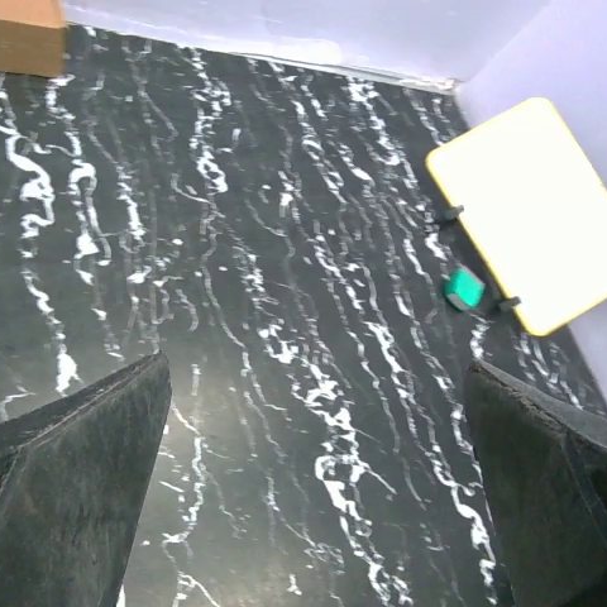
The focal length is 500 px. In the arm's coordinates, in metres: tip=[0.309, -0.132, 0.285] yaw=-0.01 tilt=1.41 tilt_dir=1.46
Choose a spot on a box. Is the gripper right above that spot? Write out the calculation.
Box: pixel (15, 37)
Going straight down, the gripper lands at: (106, 489)
Error right in the image: about -0.155 m
Error up in the image: about 0.342 m
Image right, in the arm's axes = (cos(yaw), sin(yaw)) = (cos(-0.01), sin(-0.01)) = (1.000, -0.010)
Image up, in the arm's axes = (-sin(yaw), cos(yaw)) = (0.010, 1.000)
Move = error right * image right + error up * image up = -0.155 * (1.000, -0.010) + 0.342 * (0.010, 1.000) = (-0.152, 0.344) m
New position = tip + move = (0.309, -0.132) + (-0.152, 0.344) = (0.157, 0.212) m
Distance to move = sqrt((-0.152)^2 + 0.344^2) = 0.376 m
Lined up (within 0.02 m)? 0.376 >= 0.02, so no
